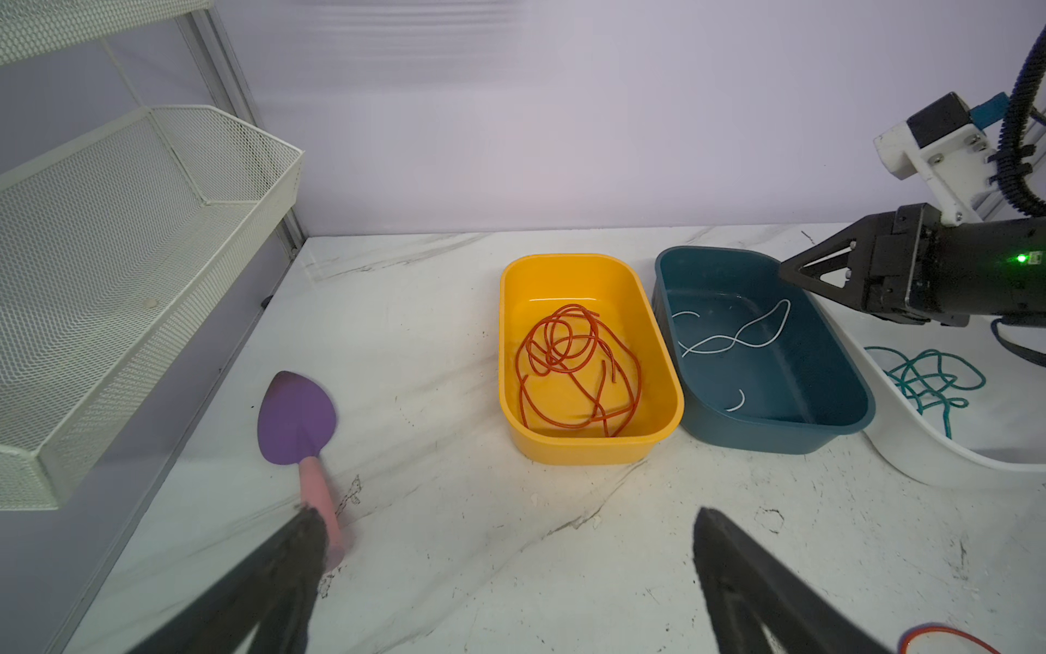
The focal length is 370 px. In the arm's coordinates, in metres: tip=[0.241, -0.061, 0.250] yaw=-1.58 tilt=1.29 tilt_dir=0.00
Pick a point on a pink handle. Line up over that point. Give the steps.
Pink handle: at (317, 490)
Where the gripper would land: below the picture
Gap right in the picture ≈ -0.167 m
Gap up in the picture ≈ 0.107 m
Picture right, in the arm's axes = (cos(yaw), sin(yaw)) = (cos(-1.58), sin(-1.58)) = (-0.009, -1.000)
Picture up, in the arm's axes = (-sin(yaw), cos(yaw)) = (1.000, -0.009)
Move = gap right × picture right + gap up × picture up = -0.167 × (-0.009, -1.000) + 0.107 × (1.000, -0.009) = (0.109, 0.166) m
Target = tip + move = (0.241, -0.061) + (0.109, 0.166) = (0.350, 0.105) m
Length of the move = √(0.109² + 0.166²) = 0.199 m
Lined up to begin with (within 0.02 m)? 0.199 ≥ 0.02, so no
